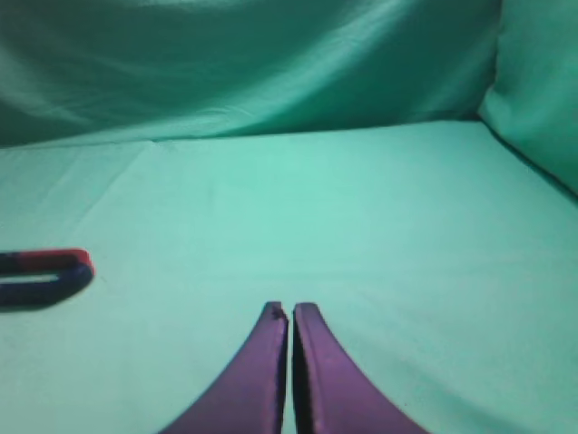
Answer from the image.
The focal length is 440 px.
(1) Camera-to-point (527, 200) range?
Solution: 17.8 inches.
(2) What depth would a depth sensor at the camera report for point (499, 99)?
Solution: 23.4 inches.
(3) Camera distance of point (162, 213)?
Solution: 20.6 inches.
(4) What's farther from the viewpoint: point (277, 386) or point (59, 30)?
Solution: Point (59, 30).
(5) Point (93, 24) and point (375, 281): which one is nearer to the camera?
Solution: Point (375, 281).
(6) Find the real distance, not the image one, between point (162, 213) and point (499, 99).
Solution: 18.2 inches.
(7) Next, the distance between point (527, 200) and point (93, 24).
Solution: 26.1 inches.
